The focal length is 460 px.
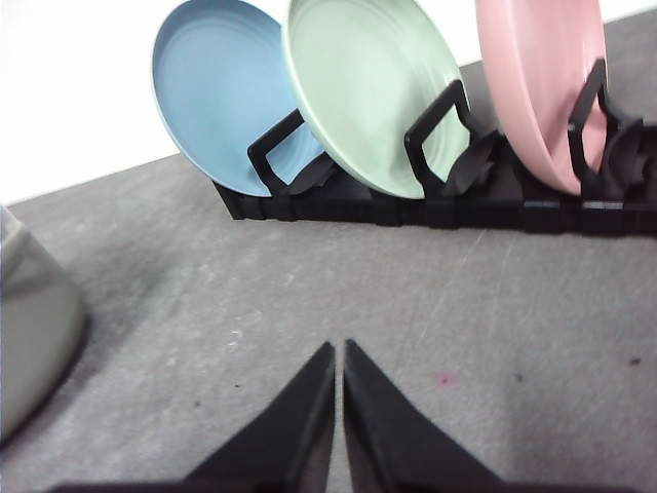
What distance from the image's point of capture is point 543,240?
31.2cm

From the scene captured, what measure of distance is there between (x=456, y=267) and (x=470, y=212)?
1.92 inches

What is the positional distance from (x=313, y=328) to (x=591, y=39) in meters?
0.305

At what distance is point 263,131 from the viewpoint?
0.495 metres

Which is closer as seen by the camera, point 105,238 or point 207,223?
point 207,223

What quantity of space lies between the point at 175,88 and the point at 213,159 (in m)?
0.071

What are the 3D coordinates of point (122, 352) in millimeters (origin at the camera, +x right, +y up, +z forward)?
(-172, -86, 374)

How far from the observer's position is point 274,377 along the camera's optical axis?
29.3 cm

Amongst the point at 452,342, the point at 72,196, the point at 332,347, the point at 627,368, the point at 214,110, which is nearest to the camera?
the point at 332,347

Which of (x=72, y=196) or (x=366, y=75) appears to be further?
(x=72, y=196)

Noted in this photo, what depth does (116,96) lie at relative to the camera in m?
0.767

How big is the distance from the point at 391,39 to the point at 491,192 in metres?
0.167

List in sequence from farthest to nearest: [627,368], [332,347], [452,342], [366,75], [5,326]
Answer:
[366,75] > [5,326] > [452,342] > [627,368] > [332,347]

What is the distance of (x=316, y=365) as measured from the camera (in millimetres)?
109

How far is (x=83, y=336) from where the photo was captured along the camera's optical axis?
41.5 cm

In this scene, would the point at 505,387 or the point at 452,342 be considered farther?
the point at 452,342

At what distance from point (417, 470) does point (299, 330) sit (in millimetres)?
258

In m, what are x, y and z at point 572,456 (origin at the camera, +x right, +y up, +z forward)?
(0.100, -0.090, 0.198)

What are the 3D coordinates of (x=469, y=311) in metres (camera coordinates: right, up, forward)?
(0.081, -0.041, 0.283)

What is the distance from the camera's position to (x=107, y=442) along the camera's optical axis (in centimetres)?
29.8

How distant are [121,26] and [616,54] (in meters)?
0.670

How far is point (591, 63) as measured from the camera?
0.360 m

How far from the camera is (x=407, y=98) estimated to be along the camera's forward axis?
41.5 centimetres
